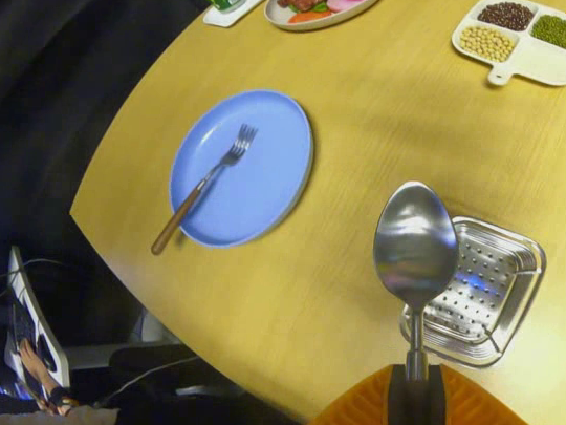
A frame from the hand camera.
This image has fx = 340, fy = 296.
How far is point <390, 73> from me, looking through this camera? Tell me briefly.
Approximately 366 millimeters.
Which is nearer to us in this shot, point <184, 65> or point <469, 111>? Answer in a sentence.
I'd say point <469, 111>.
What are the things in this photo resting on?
A light wooden table
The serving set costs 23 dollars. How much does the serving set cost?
The serving set costs 23 dollars.
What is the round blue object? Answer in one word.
Plate
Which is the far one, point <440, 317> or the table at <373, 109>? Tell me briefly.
The table at <373, 109>, I'd say.
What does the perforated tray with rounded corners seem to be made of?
Shiny metal
